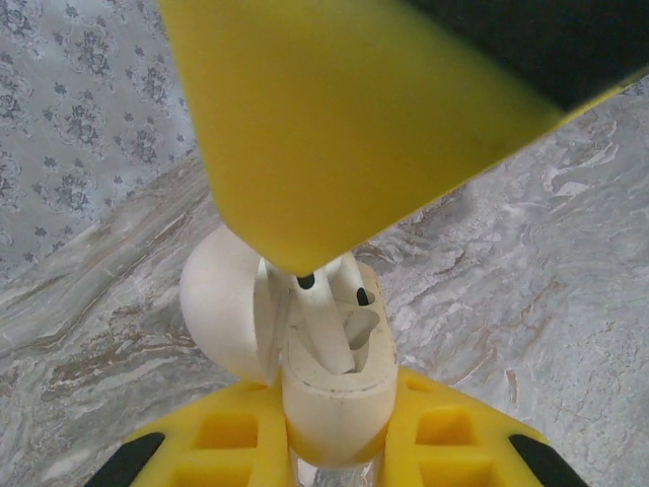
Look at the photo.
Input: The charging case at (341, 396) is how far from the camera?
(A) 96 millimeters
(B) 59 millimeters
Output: B
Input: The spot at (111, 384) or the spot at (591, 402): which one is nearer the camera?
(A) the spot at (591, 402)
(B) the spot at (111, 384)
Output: A
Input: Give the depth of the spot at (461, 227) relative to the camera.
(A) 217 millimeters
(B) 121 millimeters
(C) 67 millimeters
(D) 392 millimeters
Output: D
